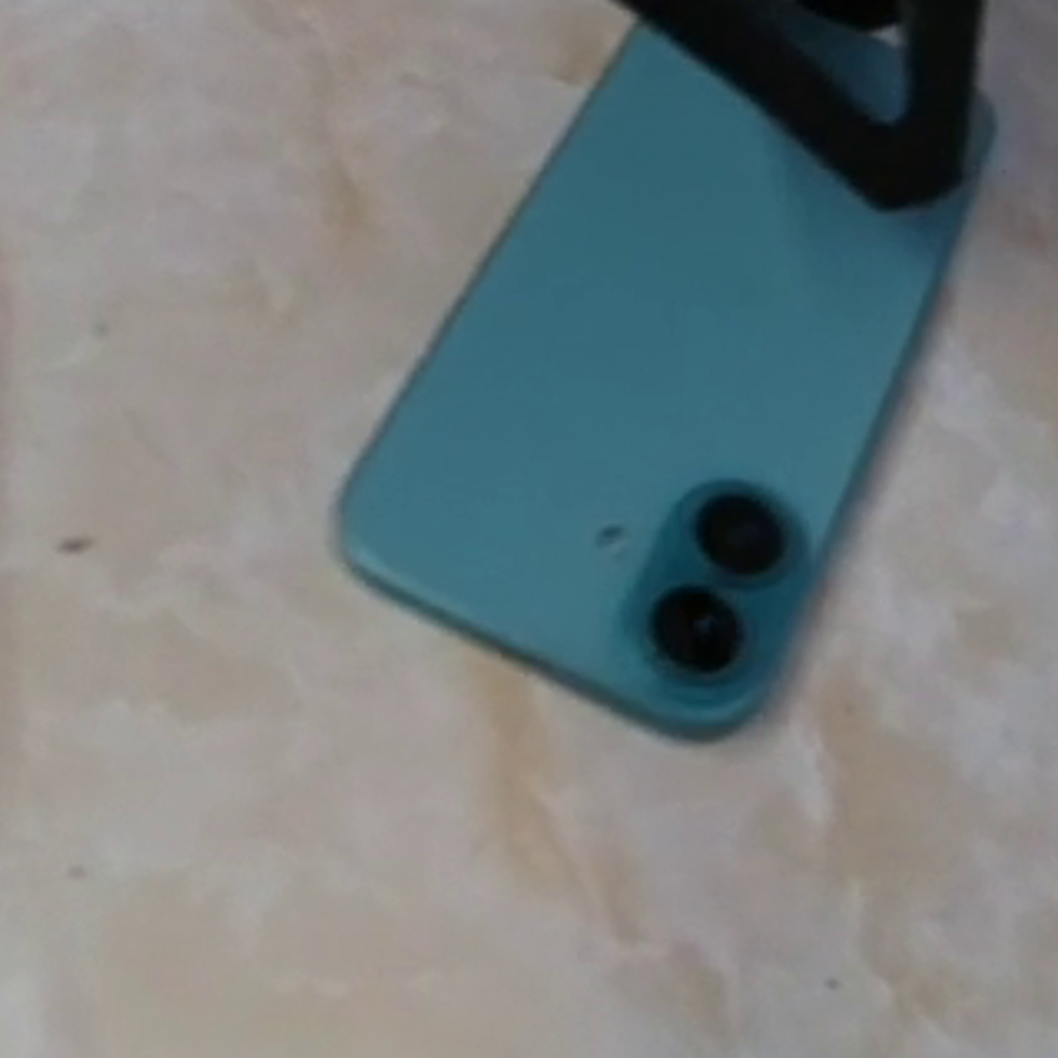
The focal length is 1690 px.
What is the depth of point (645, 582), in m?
0.252
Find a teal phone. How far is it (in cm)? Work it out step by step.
Location: (608, 479)
Opposite edges: (479, 272), (873, 438)
Span in the image = √((873 − 479)² + (438 − 272)²) = 428 px
True span ≈ 7.1 cm
Distance = focal length × true span / span in the image = 1690 × 7.1 / 428 = 28.0 cm
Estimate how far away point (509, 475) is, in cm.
26.2
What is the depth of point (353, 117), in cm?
30.6
